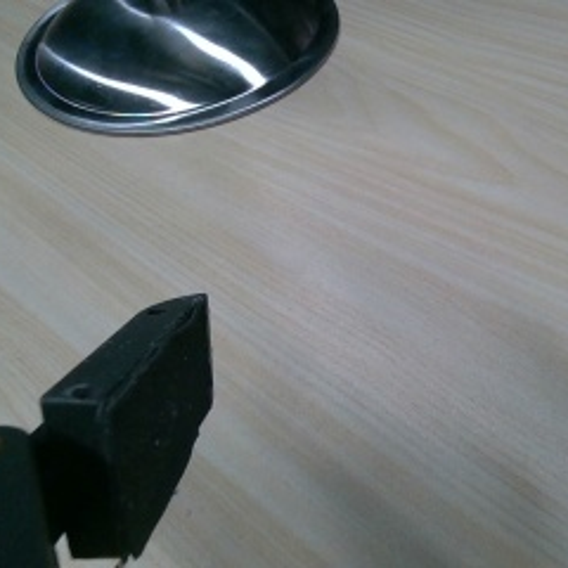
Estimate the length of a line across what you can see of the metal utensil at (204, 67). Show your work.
Real size ≈ 13.5 cm
Endpoints: (17, 67), (318, 67)
Apparent size = 318 − 17 = 301 px
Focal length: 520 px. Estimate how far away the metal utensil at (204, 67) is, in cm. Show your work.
Distance = focal length × real size / apparent size = 520 × 13.5 / 301 = 23.3 cm
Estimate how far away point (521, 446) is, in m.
0.129
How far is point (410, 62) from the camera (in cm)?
22.4
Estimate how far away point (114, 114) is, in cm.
20.7
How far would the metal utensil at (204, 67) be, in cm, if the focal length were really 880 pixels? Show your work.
Distance = focal length × real size / apparent size = 880 × 13.5 / 301 = 39.5 cm
